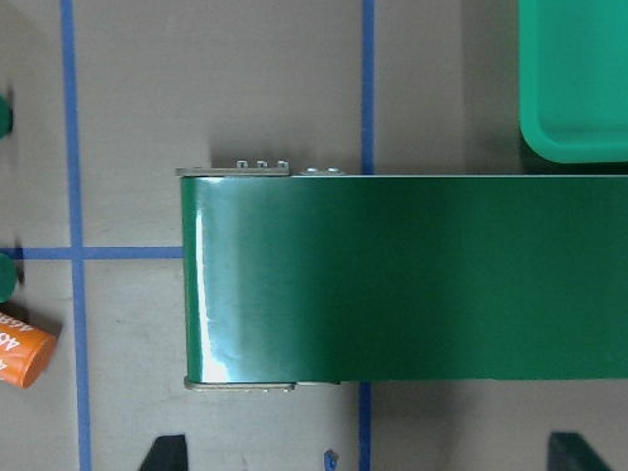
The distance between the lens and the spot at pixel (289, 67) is 47.3 cm.
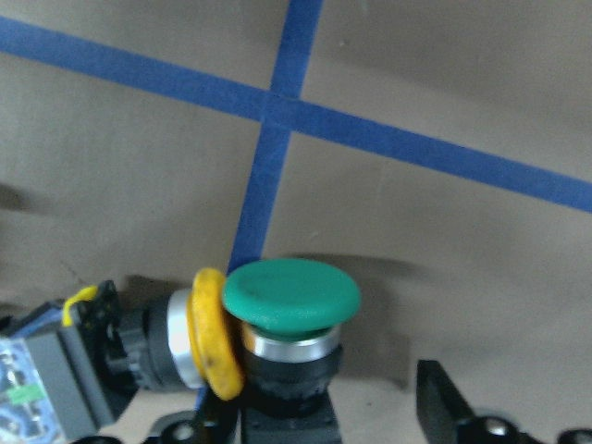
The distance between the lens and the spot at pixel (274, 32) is 14.5 cm.
